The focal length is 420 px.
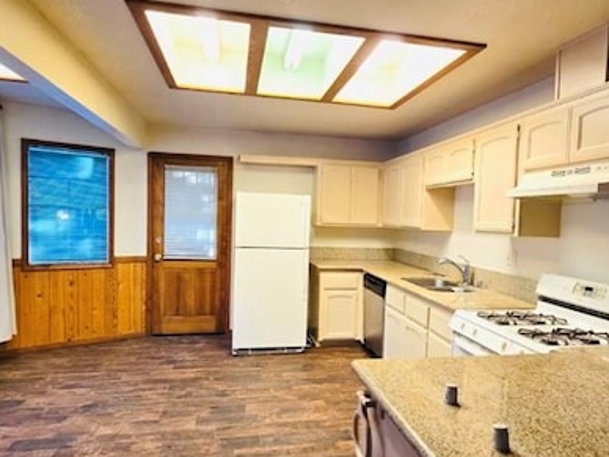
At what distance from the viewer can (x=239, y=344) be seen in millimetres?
4243

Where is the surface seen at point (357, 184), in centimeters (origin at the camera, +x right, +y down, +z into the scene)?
(63, -51, 485)

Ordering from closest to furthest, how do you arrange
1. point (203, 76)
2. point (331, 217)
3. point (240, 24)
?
point (240, 24)
point (203, 76)
point (331, 217)

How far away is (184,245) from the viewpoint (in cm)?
493

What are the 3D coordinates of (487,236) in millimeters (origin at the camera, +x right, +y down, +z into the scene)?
(1501, 68, 3334)

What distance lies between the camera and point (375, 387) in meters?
1.29

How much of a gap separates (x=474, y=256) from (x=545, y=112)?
60.7 inches

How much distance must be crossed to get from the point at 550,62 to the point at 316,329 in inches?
134

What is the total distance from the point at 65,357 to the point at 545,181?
4296mm

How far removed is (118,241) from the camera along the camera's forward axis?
185 inches

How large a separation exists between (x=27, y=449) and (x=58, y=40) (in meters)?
2.38

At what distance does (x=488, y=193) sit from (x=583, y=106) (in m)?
0.87

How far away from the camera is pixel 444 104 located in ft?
11.5

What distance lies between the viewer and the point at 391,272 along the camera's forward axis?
425cm

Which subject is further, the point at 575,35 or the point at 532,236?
the point at 532,236

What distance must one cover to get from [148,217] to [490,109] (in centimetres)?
368

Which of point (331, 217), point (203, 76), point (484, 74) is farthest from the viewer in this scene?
point (331, 217)

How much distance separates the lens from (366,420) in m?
1.33

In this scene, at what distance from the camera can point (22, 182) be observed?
4.17 meters

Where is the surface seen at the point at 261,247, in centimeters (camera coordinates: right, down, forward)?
(-42, 20, 427)

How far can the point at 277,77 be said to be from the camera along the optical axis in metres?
3.36

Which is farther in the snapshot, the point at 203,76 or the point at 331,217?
the point at 331,217

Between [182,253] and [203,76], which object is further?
[182,253]
